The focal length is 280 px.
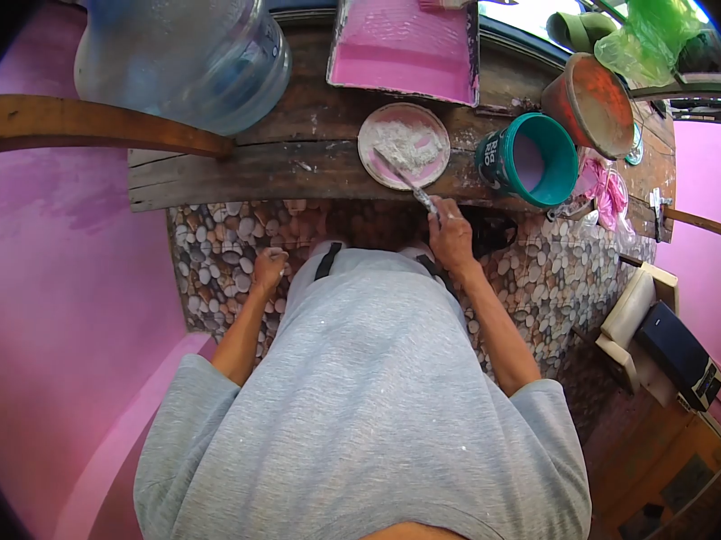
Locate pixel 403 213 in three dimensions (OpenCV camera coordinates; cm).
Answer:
(19.3, -25.4, 121.0)

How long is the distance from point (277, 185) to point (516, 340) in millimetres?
520

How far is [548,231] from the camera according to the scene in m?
1.285

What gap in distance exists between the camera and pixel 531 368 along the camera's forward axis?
1.130 feet

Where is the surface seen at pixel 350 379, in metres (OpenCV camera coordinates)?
(-0.009, 0.092, 0.221)

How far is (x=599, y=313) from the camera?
1463 millimetres

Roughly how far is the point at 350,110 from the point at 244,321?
1.452 feet

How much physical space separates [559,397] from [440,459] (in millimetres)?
231

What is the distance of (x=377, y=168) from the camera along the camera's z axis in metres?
0.519

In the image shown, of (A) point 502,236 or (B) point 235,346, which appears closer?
(B) point 235,346

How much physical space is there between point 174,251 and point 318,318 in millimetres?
1390

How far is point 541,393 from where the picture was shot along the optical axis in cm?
27.8

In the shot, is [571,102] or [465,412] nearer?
[465,412]

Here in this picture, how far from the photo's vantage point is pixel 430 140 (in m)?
0.499

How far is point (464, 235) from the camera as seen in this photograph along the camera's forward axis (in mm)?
420

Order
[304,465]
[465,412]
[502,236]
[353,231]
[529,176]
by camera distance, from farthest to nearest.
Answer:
1. [353,231]
2. [502,236]
3. [529,176]
4. [465,412]
5. [304,465]

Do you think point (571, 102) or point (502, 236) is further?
point (502, 236)

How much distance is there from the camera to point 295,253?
1.323 meters

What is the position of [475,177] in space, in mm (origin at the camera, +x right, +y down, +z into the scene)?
(242, -197, 527)

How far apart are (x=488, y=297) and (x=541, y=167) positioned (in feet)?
1.077

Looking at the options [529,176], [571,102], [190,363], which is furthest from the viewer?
[529,176]

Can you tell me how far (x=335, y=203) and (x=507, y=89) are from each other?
0.885 m

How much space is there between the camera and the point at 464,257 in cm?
42.0
